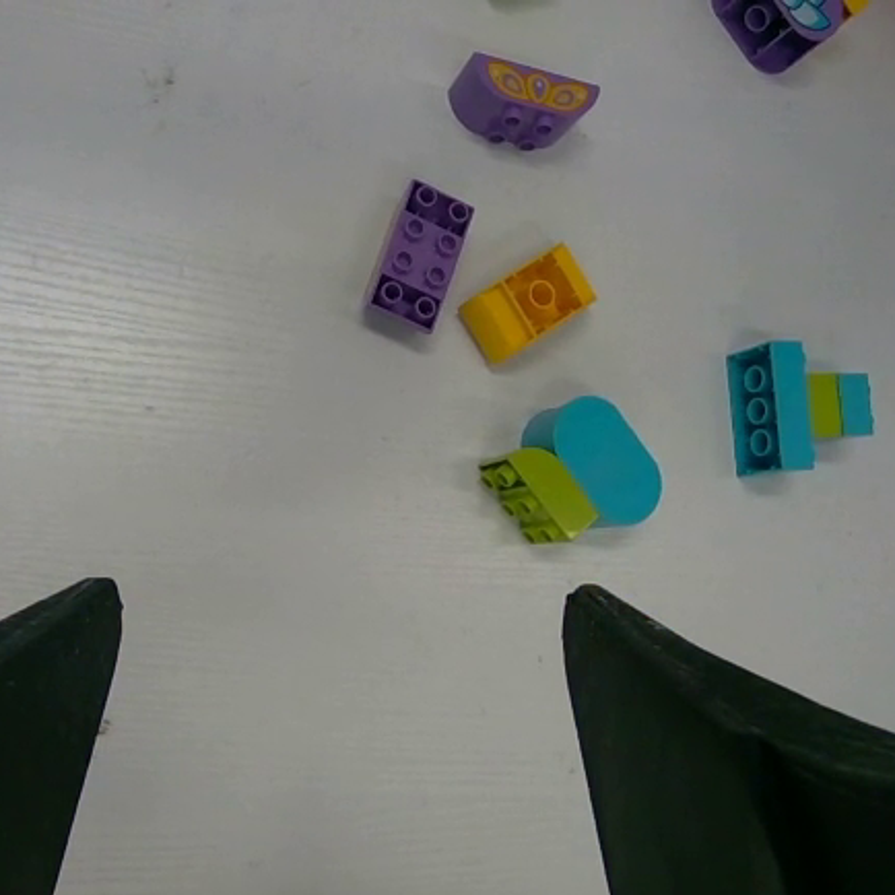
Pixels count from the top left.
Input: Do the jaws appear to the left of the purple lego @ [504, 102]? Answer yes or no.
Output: Yes.
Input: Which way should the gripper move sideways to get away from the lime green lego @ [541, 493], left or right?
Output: left
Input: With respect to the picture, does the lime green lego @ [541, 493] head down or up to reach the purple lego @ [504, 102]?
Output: up
